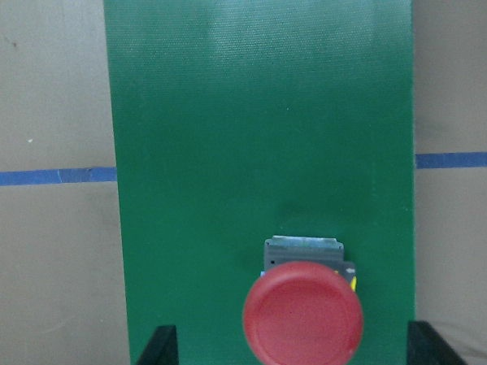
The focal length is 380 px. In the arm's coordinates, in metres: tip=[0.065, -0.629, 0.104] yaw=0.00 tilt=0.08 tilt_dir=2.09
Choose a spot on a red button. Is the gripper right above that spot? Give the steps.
Red button: pixel (302, 310)
Where the gripper would land: (289, 331)
Offset right in the image: about 0.005 m
Offset up in the image: about 0.011 m
Image right, in the arm's axes = (cos(yaw), sin(yaw)) = (cos(0.00), sin(0.00)) = (1.000, 0.000)
Image up, in the arm's axes = (-sin(yaw), cos(yaw)) = (0.000, 1.000)
Move = offset right * image right + offset up * image up = 0.005 * (1.000, 0.000) + 0.011 * (0.000, 1.000) = (0.005, 0.011) m
Target = tip + move = (0.065, -0.629) + (0.005, 0.011) = (0.070, -0.618) m
Distance to move = sqrt(0.005^2 + 0.011^2) = 0.012 m
Lined up (within 0.02 m)? 0.012 < 0.02, so yes
